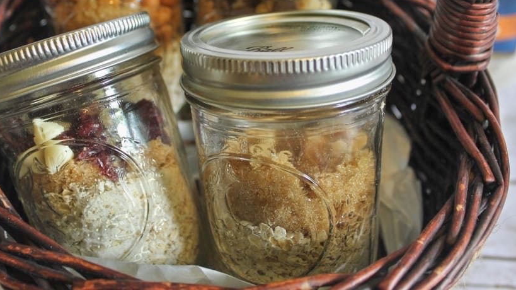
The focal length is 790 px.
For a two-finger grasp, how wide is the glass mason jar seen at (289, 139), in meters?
About 0.063 m
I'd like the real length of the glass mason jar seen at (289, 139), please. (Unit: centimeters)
About 9.1 cm
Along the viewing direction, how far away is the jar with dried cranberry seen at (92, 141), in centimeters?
About 28.0 cm
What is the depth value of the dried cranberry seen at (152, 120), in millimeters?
About 298 mm
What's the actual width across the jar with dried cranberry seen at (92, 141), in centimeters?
About 6.3 cm
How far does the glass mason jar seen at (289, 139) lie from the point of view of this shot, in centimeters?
About 26.5 cm
